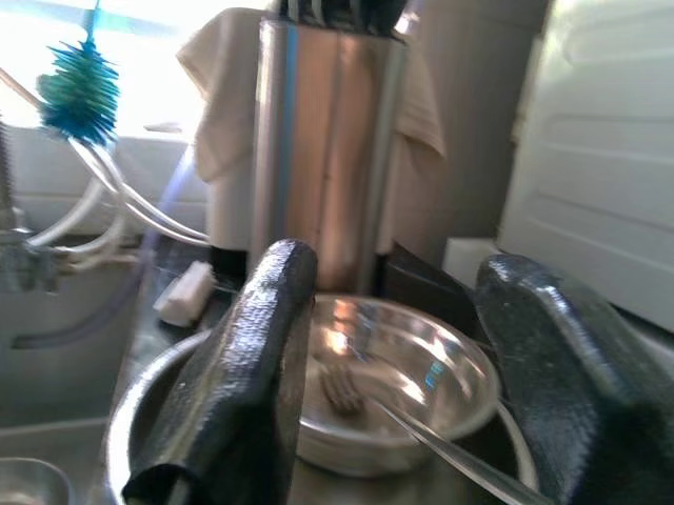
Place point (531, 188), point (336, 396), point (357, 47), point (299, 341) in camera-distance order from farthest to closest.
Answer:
1. point (531, 188)
2. point (357, 47)
3. point (336, 396)
4. point (299, 341)

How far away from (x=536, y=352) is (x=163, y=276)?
0.41m

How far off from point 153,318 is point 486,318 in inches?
12.62

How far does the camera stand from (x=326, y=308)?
286 mm

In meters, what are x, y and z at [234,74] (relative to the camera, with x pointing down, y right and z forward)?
(-0.158, -0.096, 0.383)

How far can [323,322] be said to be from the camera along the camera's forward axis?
282 mm

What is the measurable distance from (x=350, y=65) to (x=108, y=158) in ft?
0.81

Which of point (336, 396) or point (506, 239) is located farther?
point (506, 239)

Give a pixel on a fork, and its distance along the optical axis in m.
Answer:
(343, 389), 0.265 m

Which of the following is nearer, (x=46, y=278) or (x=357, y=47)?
(x=357, y=47)

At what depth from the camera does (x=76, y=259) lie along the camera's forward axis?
14.90 inches

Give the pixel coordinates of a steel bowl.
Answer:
[404, 367]

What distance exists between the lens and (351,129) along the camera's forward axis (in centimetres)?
32.2

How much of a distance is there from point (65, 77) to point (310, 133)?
212 millimetres

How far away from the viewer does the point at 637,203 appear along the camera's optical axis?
14.25 inches

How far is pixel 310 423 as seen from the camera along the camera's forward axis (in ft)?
0.63

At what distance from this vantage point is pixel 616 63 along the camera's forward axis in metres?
0.38

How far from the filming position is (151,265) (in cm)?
44.1

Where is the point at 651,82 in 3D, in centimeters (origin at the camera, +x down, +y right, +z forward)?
(-13.8, 26.1, 35.2)
